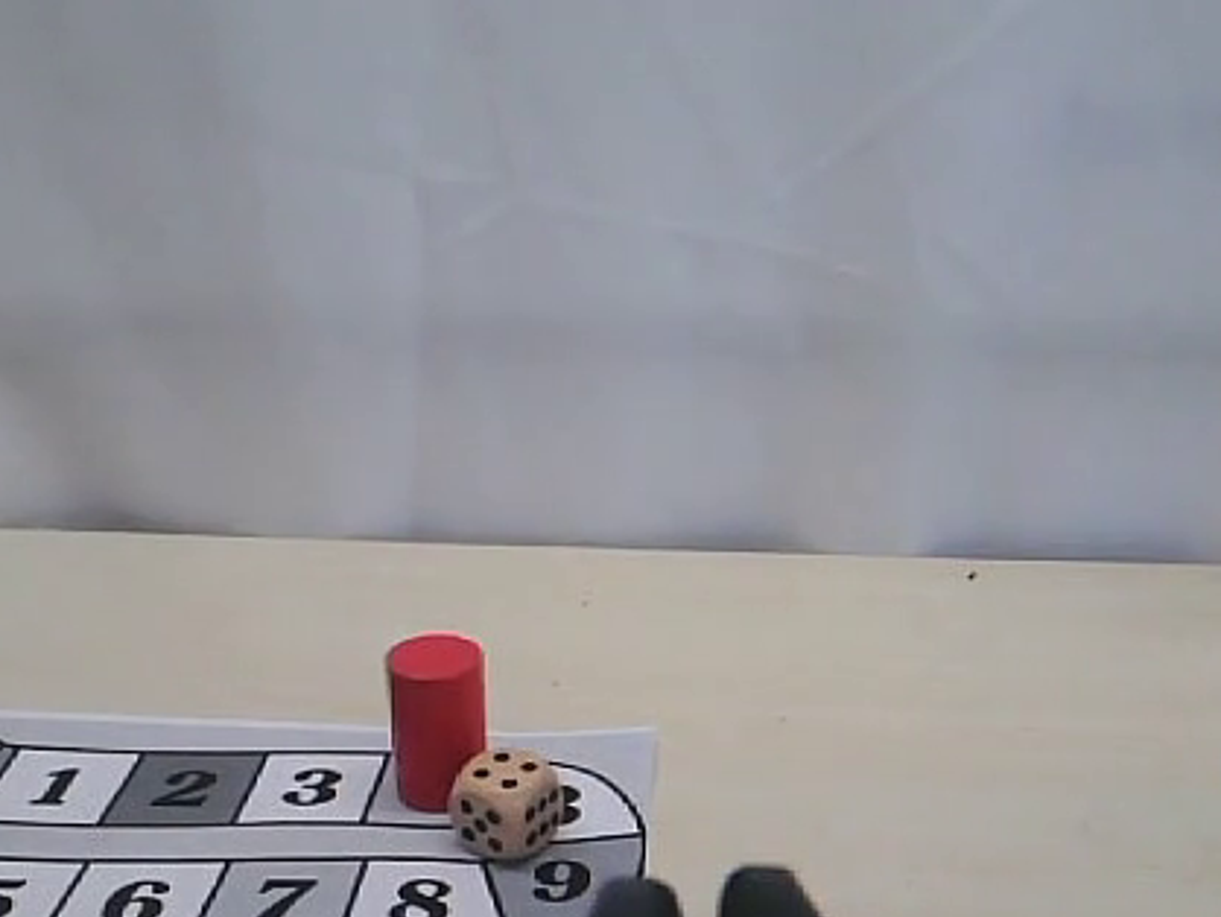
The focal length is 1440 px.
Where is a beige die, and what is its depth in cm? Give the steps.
Position in the image: (506, 795)
Opposite edges: (451, 792), (560, 814)
Apparent size = sqrt((560 - 451)^2 + (814 - 792)^2) = 111 px
Real size ≈ 3.8 cm
Depth = focal length * real size / apparent size = 1440 * 3.8 / 111 = 49.3 cm
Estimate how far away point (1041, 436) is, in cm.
68.5
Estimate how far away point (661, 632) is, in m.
0.639
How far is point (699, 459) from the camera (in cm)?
70.3
